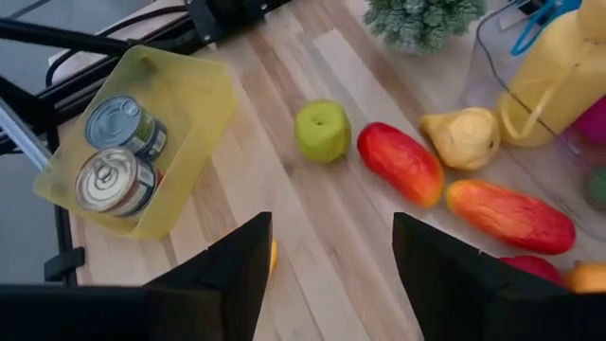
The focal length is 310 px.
Input: The point at column 334, row 137 vs the point at column 418, row 100, which is nearer the lens?
Output: Comparing the point at column 334, row 137 with the point at column 418, row 100, the nearer to the camera is the point at column 334, row 137.
Input: Need depth of the point at column 557, row 36 from the camera.
Output: Looking through the camera, the point at column 557, row 36 is about 0.25 meters away.
Input: What distance is the point at column 117, row 103 from the camera at?
Output: From where the picture was taken, the point at column 117, row 103 is about 0.42 meters away.
Input: In this picture, how far from the camera is the point at column 362, row 239?
Output: From the lens, the point at column 362, row 239 is about 0.36 meters away.
Input: What's the z-distance of the point at column 466, row 278 from the camera?
Output: Along the camera's viewing axis, the point at column 466, row 278 is 0.06 meters out.
